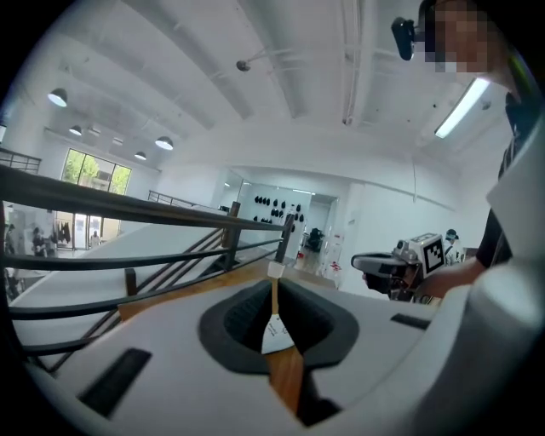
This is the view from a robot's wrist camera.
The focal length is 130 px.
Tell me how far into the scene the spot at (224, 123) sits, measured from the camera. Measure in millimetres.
around 3465 millimetres
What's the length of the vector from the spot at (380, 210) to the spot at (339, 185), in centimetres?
around 203.3 centimetres
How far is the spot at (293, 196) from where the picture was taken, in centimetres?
around 446.3 centimetres
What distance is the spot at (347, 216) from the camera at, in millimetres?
around 3089 millimetres
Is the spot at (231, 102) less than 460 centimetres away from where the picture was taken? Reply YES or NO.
YES
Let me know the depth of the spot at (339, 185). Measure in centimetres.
around 368.7 centimetres
